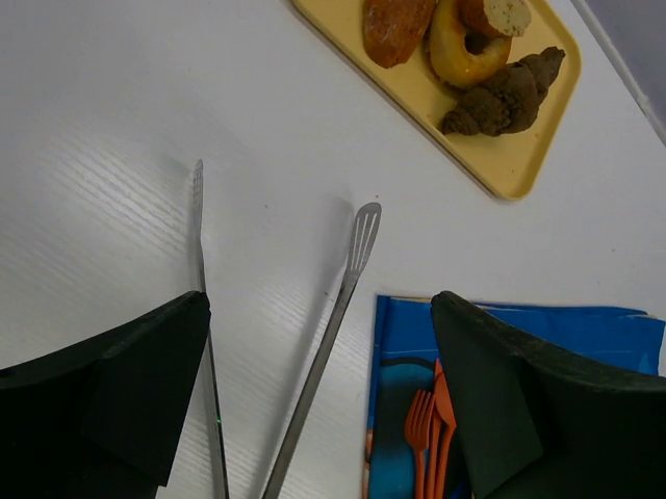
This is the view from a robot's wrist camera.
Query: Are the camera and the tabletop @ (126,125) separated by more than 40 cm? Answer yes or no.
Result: No
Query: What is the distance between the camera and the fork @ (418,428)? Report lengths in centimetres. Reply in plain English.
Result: The fork @ (418,428) has a depth from the camera of 34.1 cm.
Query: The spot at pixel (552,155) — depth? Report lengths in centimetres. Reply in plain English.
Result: The distance from the camera to the spot at pixel (552,155) is 44.9 cm.
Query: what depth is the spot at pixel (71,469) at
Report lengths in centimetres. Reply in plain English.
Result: Seen from the camera, the spot at pixel (71,469) lies at a depth of 7.5 cm.
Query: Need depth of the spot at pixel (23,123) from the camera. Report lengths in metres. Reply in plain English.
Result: The distance between the lens and the spot at pixel (23,123) is 0.238 m.
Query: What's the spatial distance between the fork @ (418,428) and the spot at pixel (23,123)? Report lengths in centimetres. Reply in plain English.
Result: The distance of the fork @ (418,428) from the spot at pixel (23,123) is about 35.4 cm.
